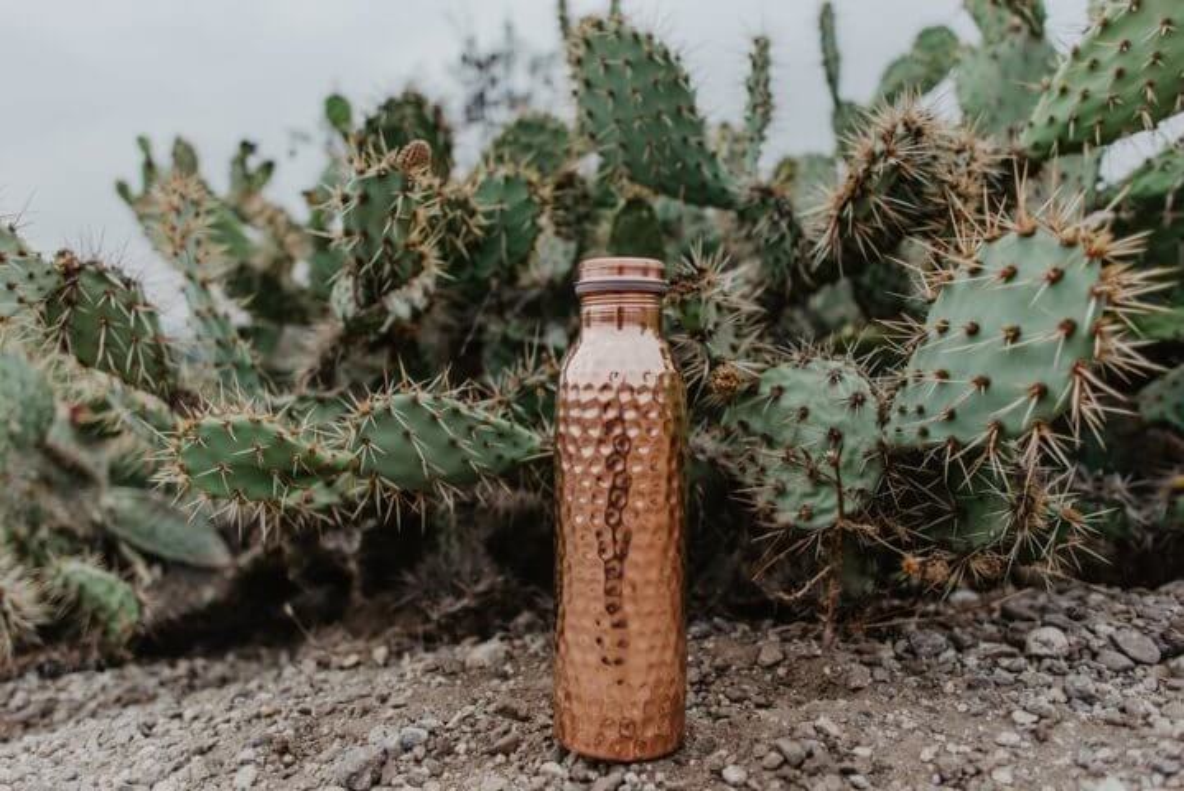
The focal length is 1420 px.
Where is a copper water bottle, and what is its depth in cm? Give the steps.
Position in the image: (619, 521)
Endpoints: (619, 259), (619, 758)
Span in the image = 758 - 259 = 499 px
Real span ≈ 27.3 cm
Distance = focal length × real span / span in the image = 1420 × 27.3 / 499 = 77.7 cm
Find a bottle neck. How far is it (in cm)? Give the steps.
Position in the image: (621, 312)
Endpoints: (580, 310), (661, 312)
Span in the image = √((661 - 580)² + (312 - 310)²) = 81 px
Real span ≈ 4.4 cm
Distance = focal length × real span / span in the image = 1420 × 4.4 / 81 = 77.1 cm
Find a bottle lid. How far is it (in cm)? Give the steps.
Position in the image: (621, 276)
Endpoints: (580, 276), (664, 276)
Span in the image = 664 - 580 = 84 px
Real span ≈ 4.5 cm
Distance = focal length × real span / span in the image = 1420 × 4.5 / 84 = 76.1 cm
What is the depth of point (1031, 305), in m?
0.750
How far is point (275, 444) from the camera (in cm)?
86.4
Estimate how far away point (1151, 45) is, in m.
0.919
